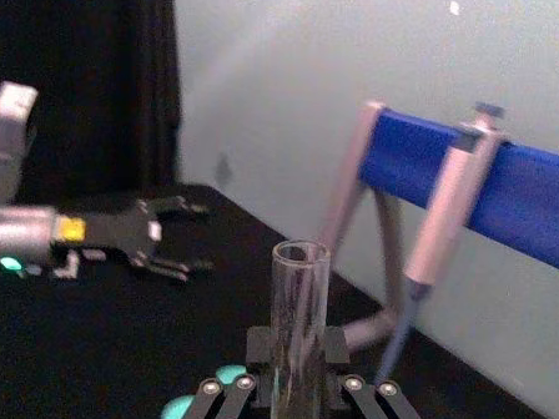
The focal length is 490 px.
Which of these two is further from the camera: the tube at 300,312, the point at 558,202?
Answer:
point at 558,202
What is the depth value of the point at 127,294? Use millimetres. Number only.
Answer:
624
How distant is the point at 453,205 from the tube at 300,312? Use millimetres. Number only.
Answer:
240
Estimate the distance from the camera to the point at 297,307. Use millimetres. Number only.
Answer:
140
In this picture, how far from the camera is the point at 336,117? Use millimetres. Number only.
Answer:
657
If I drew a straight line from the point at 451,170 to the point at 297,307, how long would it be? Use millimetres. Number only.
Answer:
240
